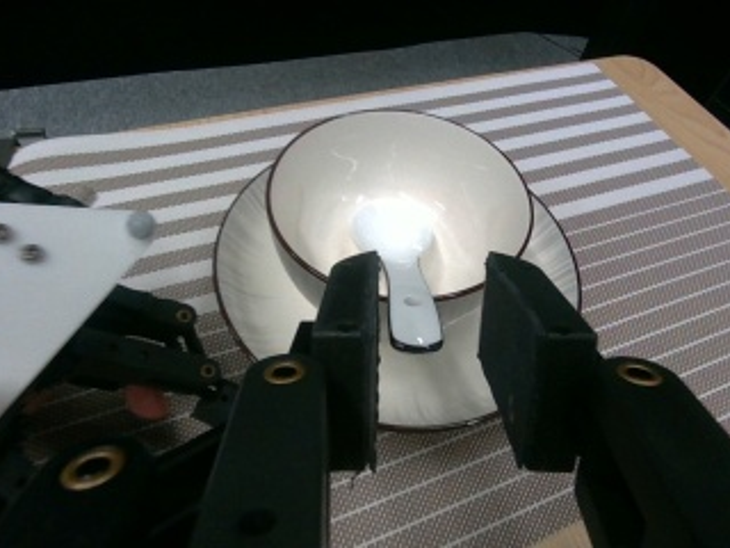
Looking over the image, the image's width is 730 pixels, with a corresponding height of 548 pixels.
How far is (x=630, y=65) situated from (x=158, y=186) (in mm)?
407

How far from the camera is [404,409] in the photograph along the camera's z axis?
0.712 feet

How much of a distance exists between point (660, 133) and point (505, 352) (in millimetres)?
370

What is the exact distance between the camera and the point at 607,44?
3.902ft

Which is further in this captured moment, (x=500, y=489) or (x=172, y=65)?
(x=172, y=65)

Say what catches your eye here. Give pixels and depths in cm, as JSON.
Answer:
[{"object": "bowl", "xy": [398, 199], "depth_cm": 25.9}, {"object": "striped mat", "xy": [633, 218], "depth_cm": 31.7}, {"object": "white spoon", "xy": [398, 275], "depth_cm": 18.6}]

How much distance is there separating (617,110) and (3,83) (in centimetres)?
126.4

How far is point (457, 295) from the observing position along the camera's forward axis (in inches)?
7.14

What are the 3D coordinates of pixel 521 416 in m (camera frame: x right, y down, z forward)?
(0.026, 0.024, 0.082)

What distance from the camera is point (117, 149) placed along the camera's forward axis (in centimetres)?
31.9

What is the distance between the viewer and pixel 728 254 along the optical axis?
0.304 meters

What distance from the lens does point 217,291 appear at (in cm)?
22.4

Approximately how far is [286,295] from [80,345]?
10.8 cm

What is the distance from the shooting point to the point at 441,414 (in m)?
0.210

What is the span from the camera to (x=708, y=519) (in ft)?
0.156

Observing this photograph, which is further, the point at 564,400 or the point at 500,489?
the point at 500,489

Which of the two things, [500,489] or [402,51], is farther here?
[402,51]

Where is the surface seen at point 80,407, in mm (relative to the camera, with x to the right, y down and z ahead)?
(-126, 59, 223)
